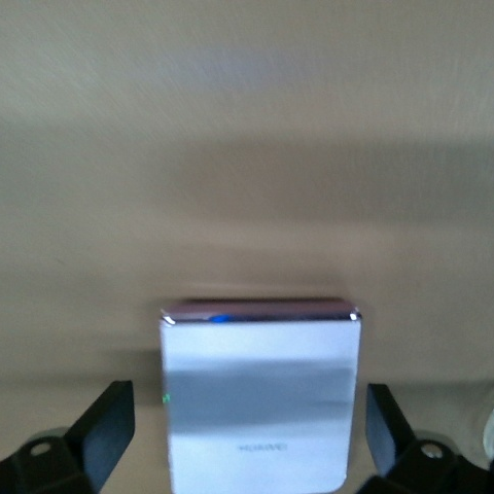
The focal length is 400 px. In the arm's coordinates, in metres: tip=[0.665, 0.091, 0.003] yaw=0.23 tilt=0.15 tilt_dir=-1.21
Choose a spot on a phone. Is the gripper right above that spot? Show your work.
Phone: at (257, 396)
Going straight down, the gripper lands at: (254, 393)
Gap right in the image ≈ 0.002 m
Gap up in the image ≈ 0.001 m
Image right, in the arm's axes = (cos(yaw), sin(yaw)) = (cos(0.23), sin(0.23)) = (0.974, 0.228)
Image up, in the arm's axes = (-sin(yaw), cos(yaw)) = (-0.228, 0.974)
Move = gap right × image right + gap up × image up = 0.002 × (0.974, 0.228) + 0.001 × (-0.228, 0.974) = (0.002, 0.001) m
Goal = tip + move = (0.665, 0.091) + (0.002, 0.001) = (0.667, 0.092) m
Length of the move = √(0.002² + 0.001²) = 0.002 m
Lined up (within 0.02 m)? 0.002 < 0.02, so yes
